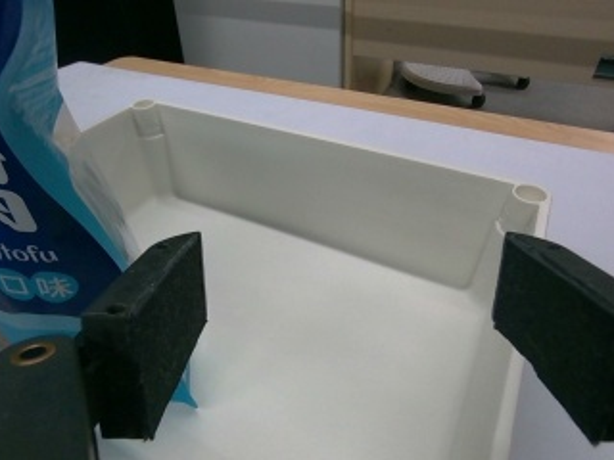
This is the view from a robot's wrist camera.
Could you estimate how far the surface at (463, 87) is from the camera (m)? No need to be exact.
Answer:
1.79 m
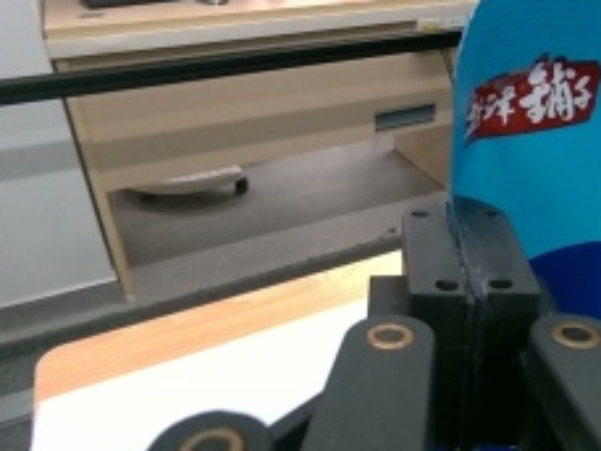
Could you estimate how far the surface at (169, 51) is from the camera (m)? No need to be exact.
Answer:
1.39 m
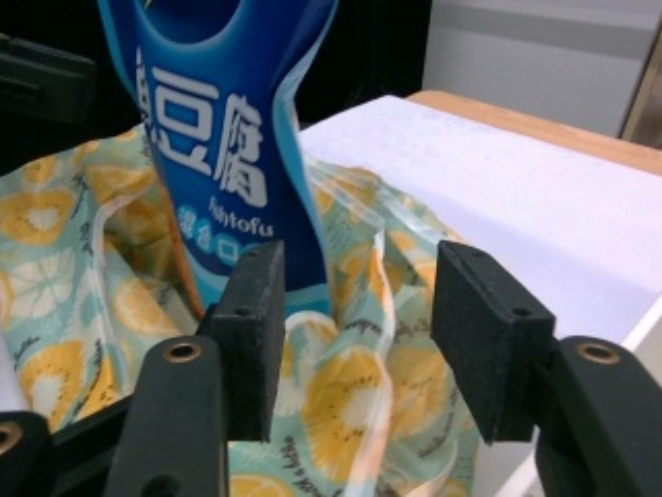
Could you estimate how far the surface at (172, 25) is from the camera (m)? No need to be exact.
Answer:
0.16 m
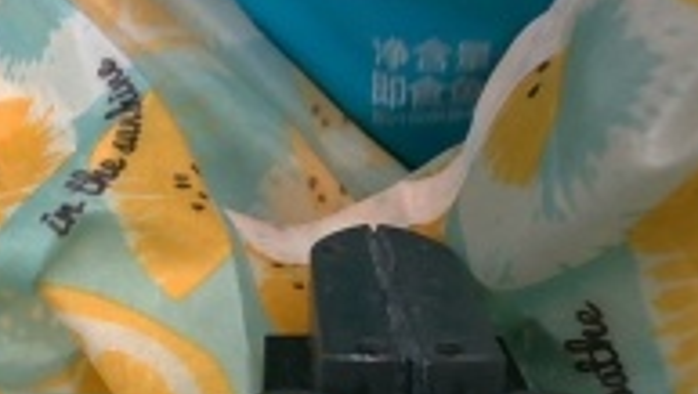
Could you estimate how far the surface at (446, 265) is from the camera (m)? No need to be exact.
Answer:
0.10 m
